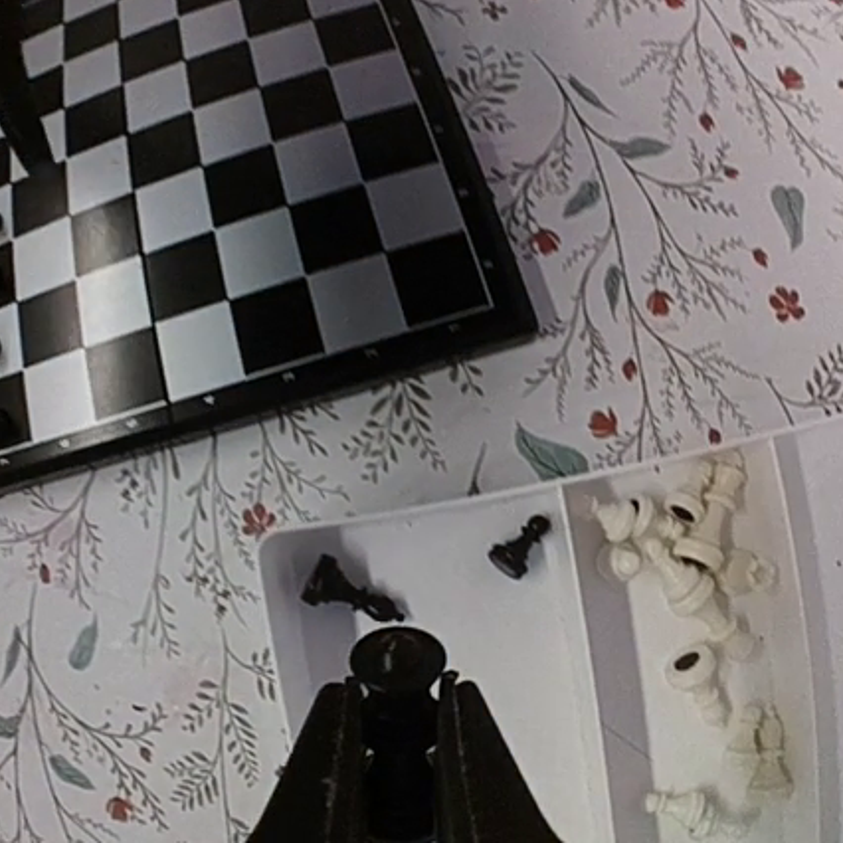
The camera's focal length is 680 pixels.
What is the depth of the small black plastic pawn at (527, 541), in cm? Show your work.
Real size ≈ 2.5 cm
Endpoints: (500, 569), (549, 520)
Size in pixels = √((549 − 500)² + (569 − 520)²) = 69 px
Distance from the camera = focal length × real size ÷ size in pixels = 680 × 2.5 ÷ 69 = 24.6 cm
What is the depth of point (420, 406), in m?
0.256
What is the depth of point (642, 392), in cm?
25.1
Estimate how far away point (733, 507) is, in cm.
22.6
